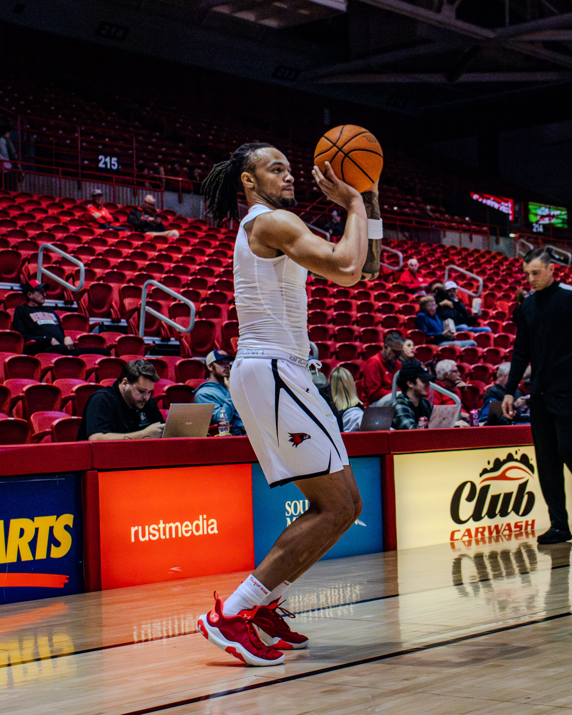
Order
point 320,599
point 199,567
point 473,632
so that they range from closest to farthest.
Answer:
point 473,632 → point 320,599 → point 199,567

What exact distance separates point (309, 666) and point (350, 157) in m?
1.52

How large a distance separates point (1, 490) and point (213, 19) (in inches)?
744

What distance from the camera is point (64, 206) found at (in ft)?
43.5

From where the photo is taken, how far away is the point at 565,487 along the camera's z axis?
5629mm

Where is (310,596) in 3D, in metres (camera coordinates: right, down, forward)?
(0.11, 1.02, 3.59)

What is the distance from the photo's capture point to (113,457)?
396 centimetres

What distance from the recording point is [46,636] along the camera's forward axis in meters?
2.90

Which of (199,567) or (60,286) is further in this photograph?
(60,286)

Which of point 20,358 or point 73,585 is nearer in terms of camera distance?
point 73,585

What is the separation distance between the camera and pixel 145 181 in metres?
16.5

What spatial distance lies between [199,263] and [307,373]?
9.51 meters

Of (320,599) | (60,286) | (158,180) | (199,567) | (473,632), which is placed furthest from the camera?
(158,180)

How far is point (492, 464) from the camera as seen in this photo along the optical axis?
5.49 meters

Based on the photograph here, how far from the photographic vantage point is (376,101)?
25.8 meters

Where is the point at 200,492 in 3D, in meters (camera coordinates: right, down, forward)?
(-0.43, 0.68, 4.23)

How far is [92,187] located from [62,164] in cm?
94

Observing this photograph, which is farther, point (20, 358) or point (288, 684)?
point (20, 358)

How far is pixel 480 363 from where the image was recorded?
32.1 feet

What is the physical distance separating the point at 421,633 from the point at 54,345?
513 cm

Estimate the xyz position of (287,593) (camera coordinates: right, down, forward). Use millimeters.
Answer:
(5, 1028, 3650)

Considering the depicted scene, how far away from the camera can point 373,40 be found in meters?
21.4

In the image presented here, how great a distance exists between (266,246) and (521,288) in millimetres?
12168
